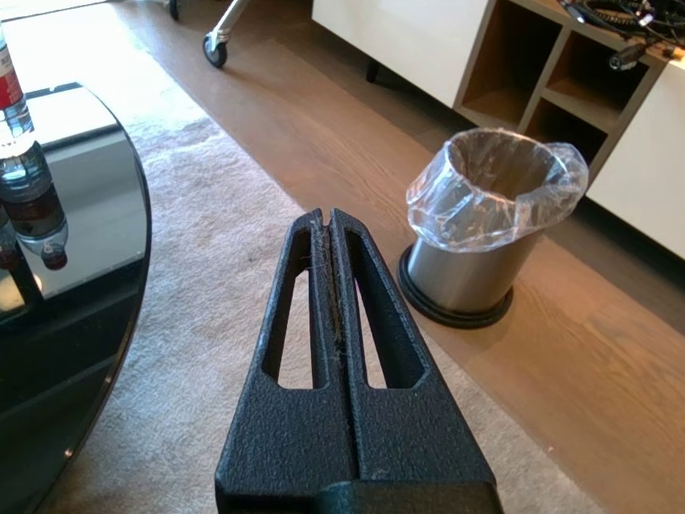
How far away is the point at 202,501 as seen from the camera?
746 millimetres

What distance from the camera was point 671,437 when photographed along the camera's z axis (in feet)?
3.107

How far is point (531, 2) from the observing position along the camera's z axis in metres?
1.105

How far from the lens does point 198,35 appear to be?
1.734 m

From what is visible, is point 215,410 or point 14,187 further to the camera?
point 215,410

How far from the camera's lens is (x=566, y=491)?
85.1cm

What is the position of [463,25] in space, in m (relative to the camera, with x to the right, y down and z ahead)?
(0.272, -0.529, 1.253)

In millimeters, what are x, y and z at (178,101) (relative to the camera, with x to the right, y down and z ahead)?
(-457, -431, 1435)

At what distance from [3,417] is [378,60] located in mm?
1413

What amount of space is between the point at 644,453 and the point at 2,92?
3.406 ft

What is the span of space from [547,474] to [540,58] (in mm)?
1021

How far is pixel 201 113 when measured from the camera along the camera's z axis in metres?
1.404

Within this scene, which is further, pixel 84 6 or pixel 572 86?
pixel 84 6

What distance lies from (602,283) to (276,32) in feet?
4.266

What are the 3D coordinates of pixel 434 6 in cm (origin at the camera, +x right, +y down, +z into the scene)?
(21.4, -59.4, 129.0)

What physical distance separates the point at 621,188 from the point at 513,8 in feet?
1.496

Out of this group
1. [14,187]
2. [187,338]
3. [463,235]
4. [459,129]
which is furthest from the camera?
[459,129]

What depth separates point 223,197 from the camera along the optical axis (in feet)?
3.899

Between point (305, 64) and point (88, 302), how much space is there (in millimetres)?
1445

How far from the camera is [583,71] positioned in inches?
46.64

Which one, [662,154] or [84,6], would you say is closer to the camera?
[662,154]

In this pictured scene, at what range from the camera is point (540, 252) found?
3.958 ft

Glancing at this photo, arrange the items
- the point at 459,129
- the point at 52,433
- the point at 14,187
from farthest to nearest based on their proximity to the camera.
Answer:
the point at 459,129 → the point at 14,187 → the point at 52,433
